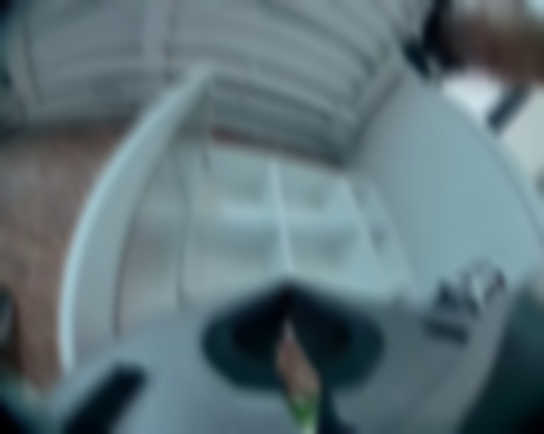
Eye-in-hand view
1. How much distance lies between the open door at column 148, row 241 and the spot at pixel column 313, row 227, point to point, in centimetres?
~49.9 cm
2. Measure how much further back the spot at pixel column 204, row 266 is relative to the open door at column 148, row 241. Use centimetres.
~38.4 cm
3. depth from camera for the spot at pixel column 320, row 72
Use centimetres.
~93.0 cm
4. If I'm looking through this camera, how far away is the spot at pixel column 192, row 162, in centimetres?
~32.6 cm
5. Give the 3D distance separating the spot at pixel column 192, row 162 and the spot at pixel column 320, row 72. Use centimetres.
~141.2 cm
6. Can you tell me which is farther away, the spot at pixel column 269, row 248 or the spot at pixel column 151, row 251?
the spot at pixel column 269, row 248
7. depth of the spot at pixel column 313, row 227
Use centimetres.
~54.8 cm
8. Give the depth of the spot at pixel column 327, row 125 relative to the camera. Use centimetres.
~107.3 cm
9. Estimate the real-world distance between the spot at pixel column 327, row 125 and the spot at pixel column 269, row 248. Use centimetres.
~112.7 cm
